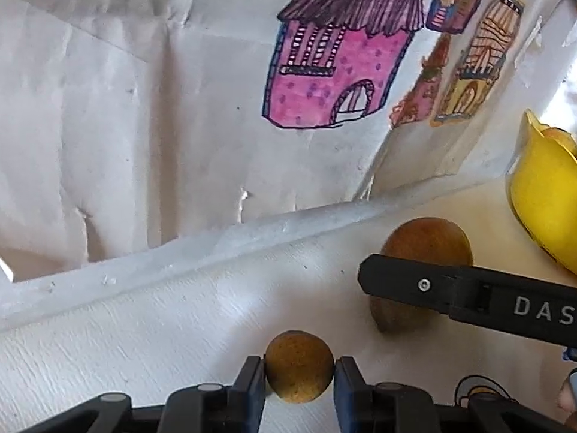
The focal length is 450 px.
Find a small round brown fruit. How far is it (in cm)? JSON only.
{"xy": [298, 366], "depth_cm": 13.7}
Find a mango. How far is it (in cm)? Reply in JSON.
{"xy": [427, 241], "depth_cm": 20.7}
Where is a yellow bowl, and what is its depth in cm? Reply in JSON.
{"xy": [571, 217], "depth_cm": 34.6}
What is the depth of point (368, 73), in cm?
17.9
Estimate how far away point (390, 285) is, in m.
0.186
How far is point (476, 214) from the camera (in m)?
0.388
